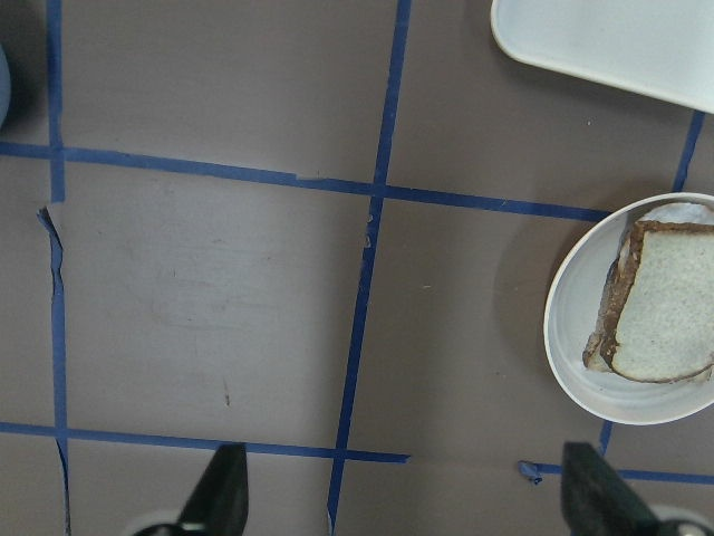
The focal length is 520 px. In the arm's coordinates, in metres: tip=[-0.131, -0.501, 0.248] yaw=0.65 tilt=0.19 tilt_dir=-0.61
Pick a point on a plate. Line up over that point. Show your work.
Plate: pixel (610, 396)
Spot straight below the gripper: (356, 250)
Error right in the image ≈ 0.222 m
Error up in the image ≈ -0.136 m
Image right, in the arm's axes = (cos(yaw), sin(yaw)) = (cos(0.65), sin(0.65)) = (0.796, 0.605)
Image up, in the arm's axes = (-sin(yaw), cos(yaw)) = (-0.605, 0.796)
Move = error right · image right + error up · image up = 0.222 · (0.796, 0.605) + (-0.136) · (-0.605, 0.796) = (0.259, 0.026) m
Goal = tip + move = (-0.131, -0.501) + (0.259, 0.026) = (0.128, -0.475) m
Distance to move = √(0.259² + 0.026²) = 0.260 m
Lined up before the move (within 0.02 m)? 0.260 ≥ 0.02, so no
